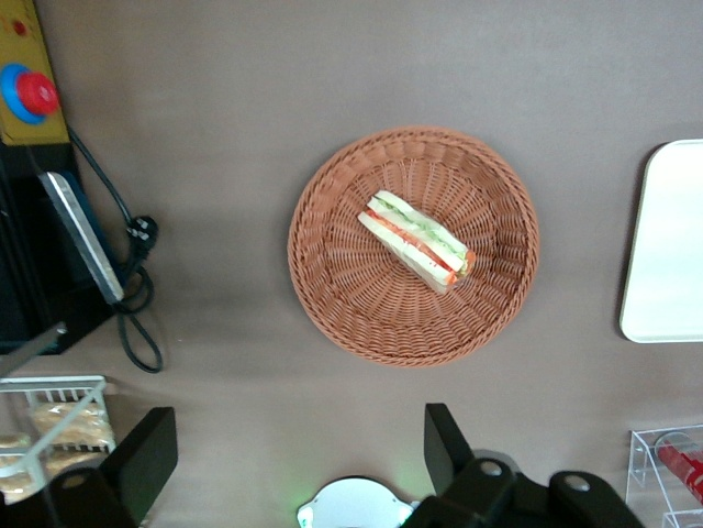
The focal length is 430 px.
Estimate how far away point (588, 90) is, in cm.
48.5
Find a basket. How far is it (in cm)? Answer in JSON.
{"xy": [352, 297], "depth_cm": 56.0}
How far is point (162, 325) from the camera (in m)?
0.598
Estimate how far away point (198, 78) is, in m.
0.492
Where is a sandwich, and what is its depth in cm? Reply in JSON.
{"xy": [417, 240], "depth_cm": 45.2}
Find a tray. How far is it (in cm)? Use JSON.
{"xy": [660, 242], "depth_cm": 53.7}
